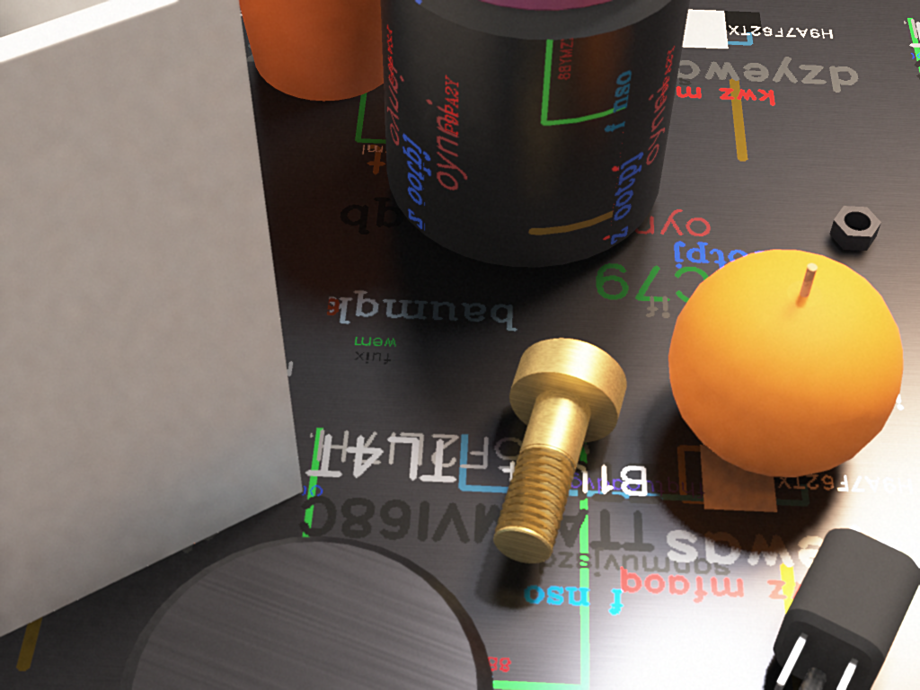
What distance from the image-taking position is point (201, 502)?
0.38 metres

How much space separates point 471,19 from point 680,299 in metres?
0.12

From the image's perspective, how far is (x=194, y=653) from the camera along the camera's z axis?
13.08 inches

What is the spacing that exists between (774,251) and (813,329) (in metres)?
0.03

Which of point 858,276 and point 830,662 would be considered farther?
point 858,276

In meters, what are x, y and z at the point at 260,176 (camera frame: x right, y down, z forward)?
(-0.042, -0.035, 0.308)

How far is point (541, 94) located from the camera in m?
0.39

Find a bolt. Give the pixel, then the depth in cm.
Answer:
(558,420), 38.9 cm

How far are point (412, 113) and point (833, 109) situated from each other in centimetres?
16.4

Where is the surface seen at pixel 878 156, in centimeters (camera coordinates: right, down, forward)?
(13.9, -6.2, 48.7)

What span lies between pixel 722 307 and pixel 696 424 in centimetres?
3.2

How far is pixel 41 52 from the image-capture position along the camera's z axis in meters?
0.26

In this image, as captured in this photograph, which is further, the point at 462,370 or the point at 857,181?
the point at 857,181

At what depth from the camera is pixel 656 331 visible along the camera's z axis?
439 millimetres

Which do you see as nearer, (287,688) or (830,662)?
(287,688)

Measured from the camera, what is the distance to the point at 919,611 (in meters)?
0.38

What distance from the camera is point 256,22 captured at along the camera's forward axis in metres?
0.48

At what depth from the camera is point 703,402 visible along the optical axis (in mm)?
380
